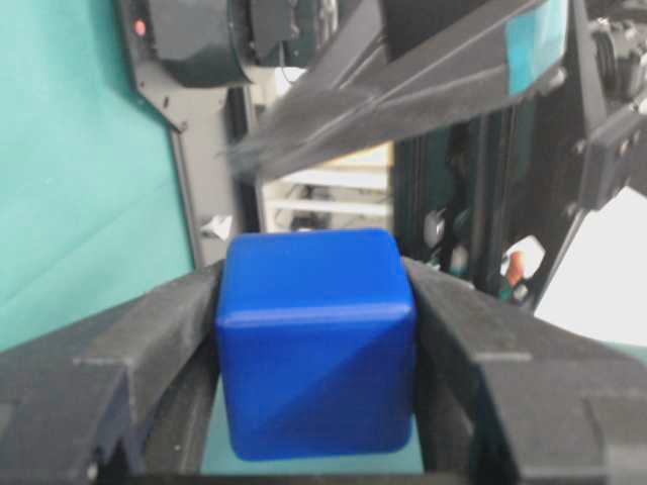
Width-wise, the blue block at (315, 322) comes in at 0.04 m.
